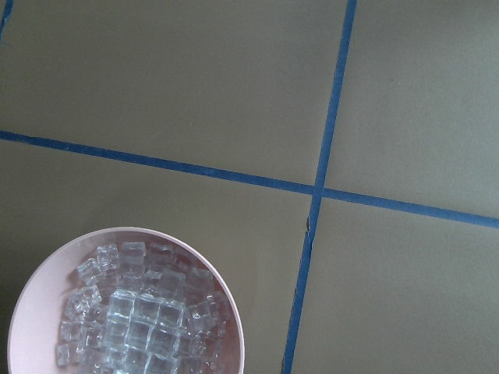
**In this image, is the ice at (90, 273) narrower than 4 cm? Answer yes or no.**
yes

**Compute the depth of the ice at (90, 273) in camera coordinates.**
34.9 cm

